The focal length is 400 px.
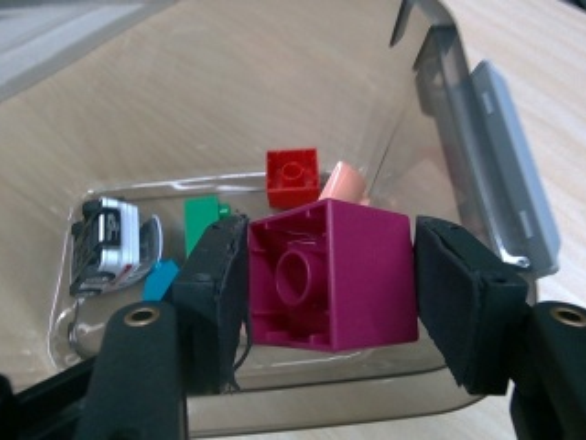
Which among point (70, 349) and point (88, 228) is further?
point (70, 349)

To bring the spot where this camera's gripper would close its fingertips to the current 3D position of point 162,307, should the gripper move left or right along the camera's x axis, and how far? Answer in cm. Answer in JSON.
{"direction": "left", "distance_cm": 3.3}

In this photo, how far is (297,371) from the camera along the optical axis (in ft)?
0.736

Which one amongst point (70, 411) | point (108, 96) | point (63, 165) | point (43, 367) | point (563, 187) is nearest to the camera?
point (70, 411)

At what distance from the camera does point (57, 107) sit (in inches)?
11.99

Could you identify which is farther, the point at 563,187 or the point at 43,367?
the point at 563,187

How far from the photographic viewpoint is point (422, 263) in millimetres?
91

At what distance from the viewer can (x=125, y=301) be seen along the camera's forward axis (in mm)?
242

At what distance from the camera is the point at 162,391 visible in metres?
0.052

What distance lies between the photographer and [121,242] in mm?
204

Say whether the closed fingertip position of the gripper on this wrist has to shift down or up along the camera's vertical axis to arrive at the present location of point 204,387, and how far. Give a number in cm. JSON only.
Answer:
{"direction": "down", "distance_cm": 2.4}

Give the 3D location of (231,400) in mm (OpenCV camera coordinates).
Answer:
(-16, 46, 101)

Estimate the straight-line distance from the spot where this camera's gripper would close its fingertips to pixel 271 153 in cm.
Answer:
14.9

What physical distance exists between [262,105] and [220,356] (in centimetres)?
25.1

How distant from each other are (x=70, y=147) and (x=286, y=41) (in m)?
0.185

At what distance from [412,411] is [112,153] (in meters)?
0.263

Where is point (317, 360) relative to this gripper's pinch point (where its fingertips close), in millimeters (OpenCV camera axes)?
(4, 73, 114)

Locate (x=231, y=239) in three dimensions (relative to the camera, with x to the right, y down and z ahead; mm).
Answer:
(-13, 4, 87)

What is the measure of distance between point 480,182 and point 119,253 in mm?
168

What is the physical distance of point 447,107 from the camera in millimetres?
138

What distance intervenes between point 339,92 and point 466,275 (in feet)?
0.826

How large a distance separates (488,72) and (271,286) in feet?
0.423

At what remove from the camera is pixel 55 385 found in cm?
6.3

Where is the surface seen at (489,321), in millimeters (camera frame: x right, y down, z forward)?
(34, 18, 68)

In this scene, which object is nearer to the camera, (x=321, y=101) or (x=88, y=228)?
(x=88, y=228)

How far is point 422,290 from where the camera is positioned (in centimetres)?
9.1

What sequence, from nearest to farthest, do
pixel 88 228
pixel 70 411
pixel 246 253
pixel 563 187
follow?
pixel 70 411
pixel 246 253
pixel 88 228
pixel 563 187
